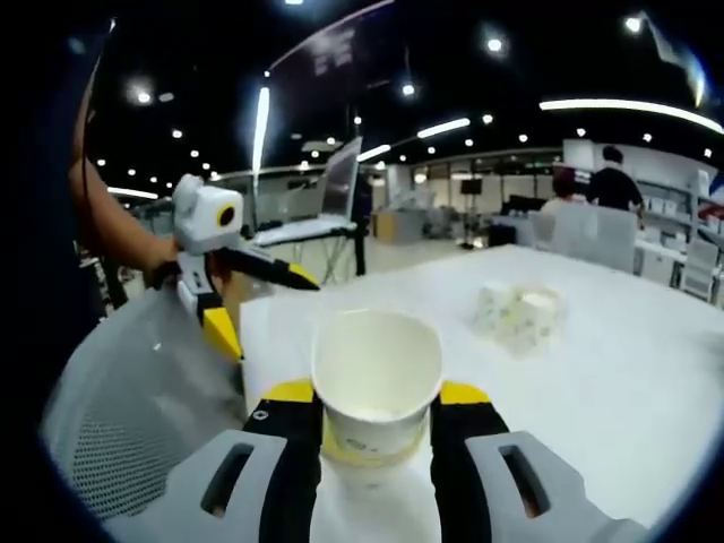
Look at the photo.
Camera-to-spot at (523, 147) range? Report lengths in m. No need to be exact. 4.06 metres.
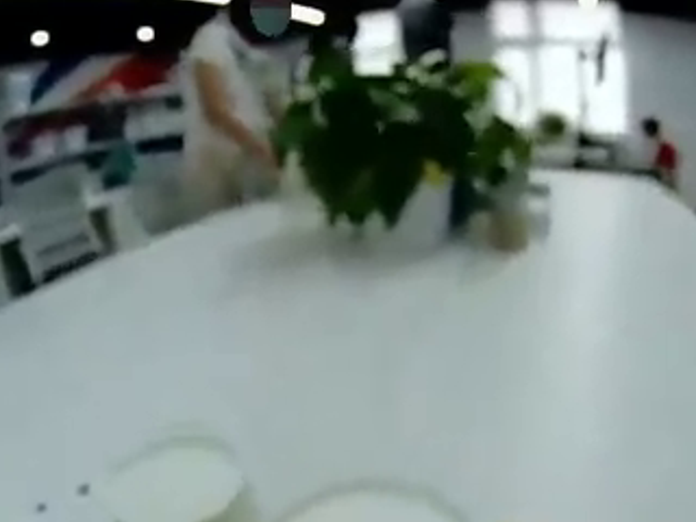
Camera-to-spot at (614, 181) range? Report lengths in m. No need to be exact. 1.43 metres.
